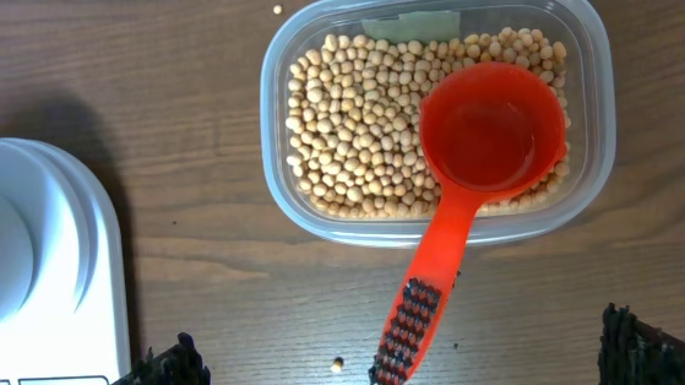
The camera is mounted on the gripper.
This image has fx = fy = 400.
The distance from the fingertips to the tub at [591, 74] is 157 millimeters.
Relative to the jaws, the side-to-side position of the red scoop at [490, 129] is 49 millimeters to the right.
Measured from the camera, the red scoop at [490, 129] is 191 millimeters away.
The end-effector-frame vertical offset from the gripper line to the red scoop at [490, 129] comes out to 31 millimeters up.
